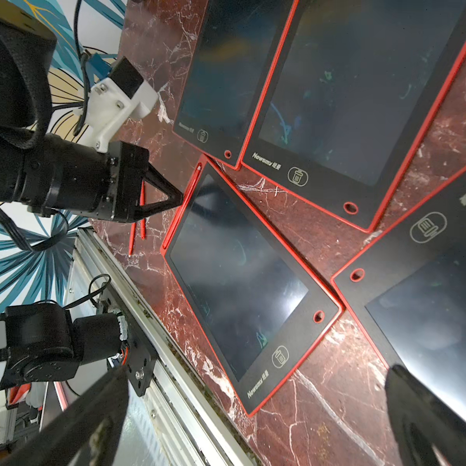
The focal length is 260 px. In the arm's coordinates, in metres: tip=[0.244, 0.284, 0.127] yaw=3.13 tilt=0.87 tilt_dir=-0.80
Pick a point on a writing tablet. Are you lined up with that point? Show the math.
Writing tablet: at (366, 70)
Going straight down, the gripper lands at: (362, 323)
Offset right in the picture ≈ 0.012 m
Offset up in the picture ≈ 0.167 m
Picture right, in the arm's axes = (cos(yaw), sin(yaw)) = (cos(3.13), sin(3.13)) = (-1.000, 0.012)
Picture up, in the arm's axes = (-sin(yaw), cos(yaw)) = (-0.012, -1.000)
Move = offset right × picture right + offset up × picture up = 0.012 × (-1.000, 0.012) + 0.167 × (-0.012, -1.000) = (-0.014, -0.167) m
Target = tip + move = (0.244, 0.284) + (-0.014, -0.167) = (0.230, 0.117) m
Length of the move = √((-0.014)² + (-0.167)²) = 0.168 m
Lined up (within 0.02 m)? 0.168 ≥ 0.02, so no
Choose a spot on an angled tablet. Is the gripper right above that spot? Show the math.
Angled tablet: at (265, 308)
Going straight down, the gripper lands at: (362, 323)
Offset right in the picture ≈ -0.087 m
Offset up in the picture ≈ 0.000 m
Picture right, in the arm's axes = (cos(yaw), sin(yaw)) = (cos(3.13), sin(3.13)) = (-1.000, 0.012)
Picture up, in the arm's axes = (-sin(yaw), cos(yaw)) = (-0.012, -1.000)
Move = offset right × picture right + offset up × picture up = -0.087 × (-1.000, 0.012) + 0.000 × (-0.012, -1.000) = (0.087, -0.001) m
Target = tip + move = (0.244, 0.284) + (0.087, -0.001) = (0.331, 0.283) m
Length of the move = √(0.087² + (-0.001)²) = 0.087 m
Lined up (within 0.02 m)? 0.087 ≥ 0.02, so no
